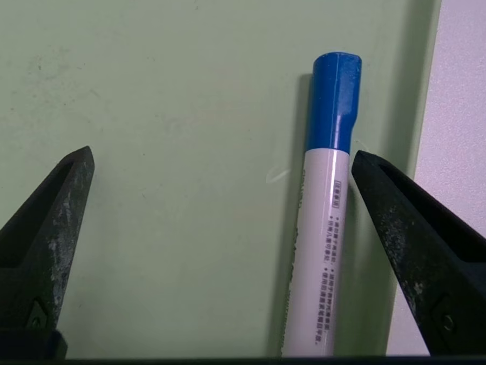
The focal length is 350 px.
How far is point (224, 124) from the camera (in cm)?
13.9
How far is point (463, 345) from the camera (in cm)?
7.0
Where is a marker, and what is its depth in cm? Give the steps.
Position in the image: (314, 284)
Edge pixels: (300, 203), (345, 208)
Span in the image = √((345 - 300)² + (208 - 203)²) = 45 px
True span ≈ 1.5 cm
Distance from the camera = focal length · true span / span in the image = 350 · 1.5 / 45 = 11.7 cm
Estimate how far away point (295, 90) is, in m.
0.142
